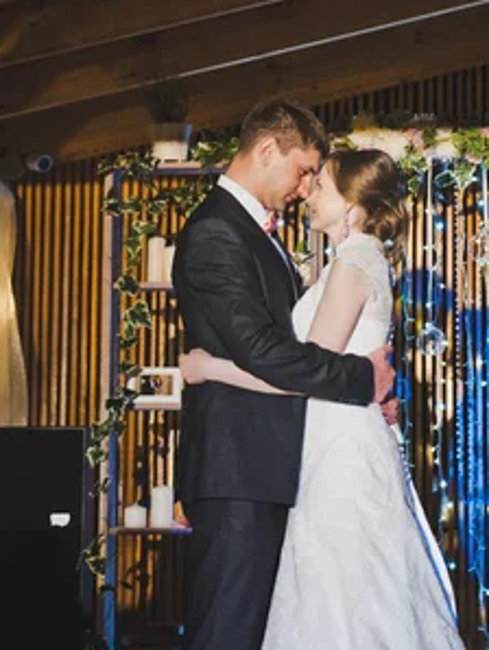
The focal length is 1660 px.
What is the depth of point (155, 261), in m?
7.42
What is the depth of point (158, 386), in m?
7.39
